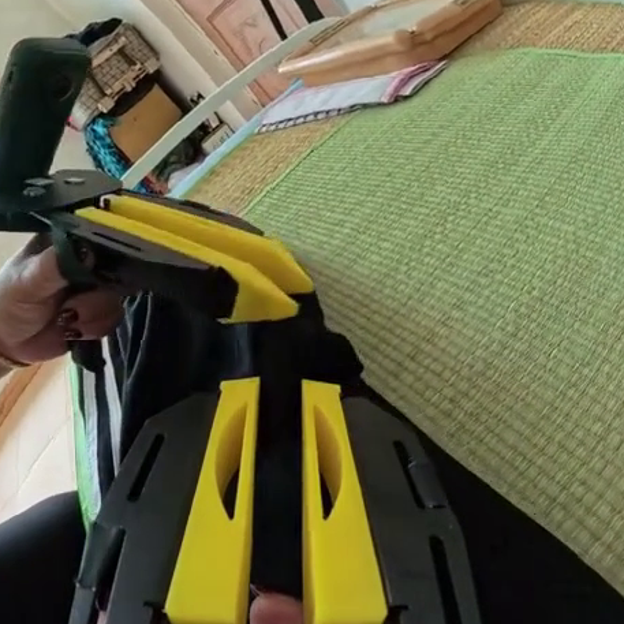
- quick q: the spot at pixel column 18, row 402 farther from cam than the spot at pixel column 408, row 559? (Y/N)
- Y
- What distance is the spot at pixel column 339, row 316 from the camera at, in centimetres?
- 34.6 centimetres
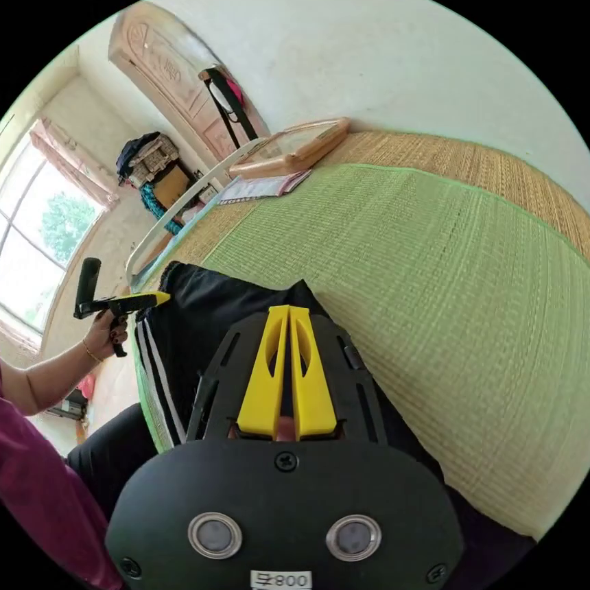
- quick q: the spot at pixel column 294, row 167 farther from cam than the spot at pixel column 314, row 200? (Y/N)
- Y
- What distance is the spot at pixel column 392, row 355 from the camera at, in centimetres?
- 23.0 centimetres
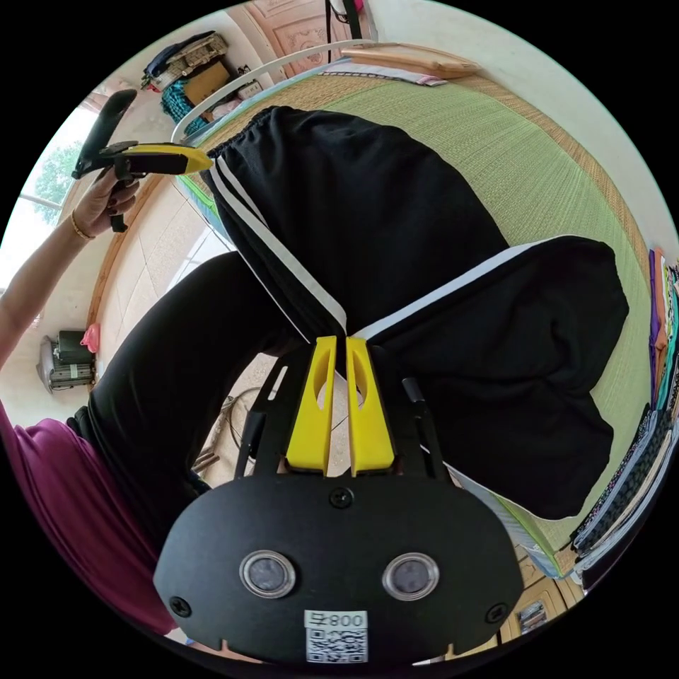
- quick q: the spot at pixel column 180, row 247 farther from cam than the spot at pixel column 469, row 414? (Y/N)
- Y
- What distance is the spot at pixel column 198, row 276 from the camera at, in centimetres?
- 25.9 centimetres
